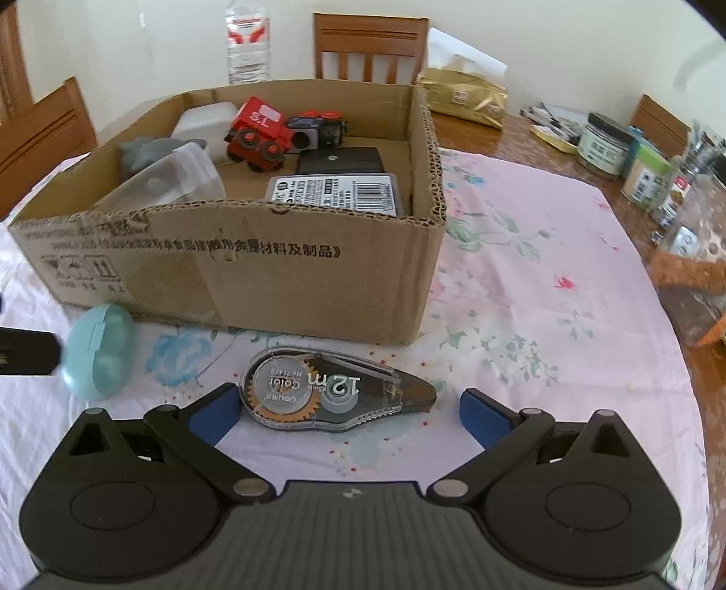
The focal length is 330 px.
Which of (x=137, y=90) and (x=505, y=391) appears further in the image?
(x=137, y=90)

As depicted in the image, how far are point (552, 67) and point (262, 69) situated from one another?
1.13 meters

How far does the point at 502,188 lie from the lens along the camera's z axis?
27.6 cm

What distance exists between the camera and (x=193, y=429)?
0.09 meters

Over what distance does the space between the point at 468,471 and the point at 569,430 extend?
40mm

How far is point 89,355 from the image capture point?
0.13 meters

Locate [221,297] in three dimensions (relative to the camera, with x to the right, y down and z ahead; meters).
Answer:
(-0.060, -0.006, 0.147)

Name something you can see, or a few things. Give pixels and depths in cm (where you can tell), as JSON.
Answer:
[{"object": "barcoded flat pack", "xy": [336, 193], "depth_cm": 20.3}, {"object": "black square case", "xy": [343, 161], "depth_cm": 24.4}, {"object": "cardboard box", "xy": [282, 277], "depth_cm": 13.2}, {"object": "water bottle", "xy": [247, 43]}, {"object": "pink floral tablecloth", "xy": [544, 290], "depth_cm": 19.7}, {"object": "clear correction tape dispenser", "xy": [336, 392]}]

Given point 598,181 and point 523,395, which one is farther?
point 598,181

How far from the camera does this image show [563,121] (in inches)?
17.29

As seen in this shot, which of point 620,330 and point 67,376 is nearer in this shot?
point 67,376

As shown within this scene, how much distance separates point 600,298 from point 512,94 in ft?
3.91

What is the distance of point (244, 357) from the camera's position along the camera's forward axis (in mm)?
163

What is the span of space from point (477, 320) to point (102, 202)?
0.23 m

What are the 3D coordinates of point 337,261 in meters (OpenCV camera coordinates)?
(-0.005, -0.018, 0.123)

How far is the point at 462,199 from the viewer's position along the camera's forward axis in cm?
25.7

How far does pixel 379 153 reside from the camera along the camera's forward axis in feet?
0.85

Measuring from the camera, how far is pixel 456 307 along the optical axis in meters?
0.18
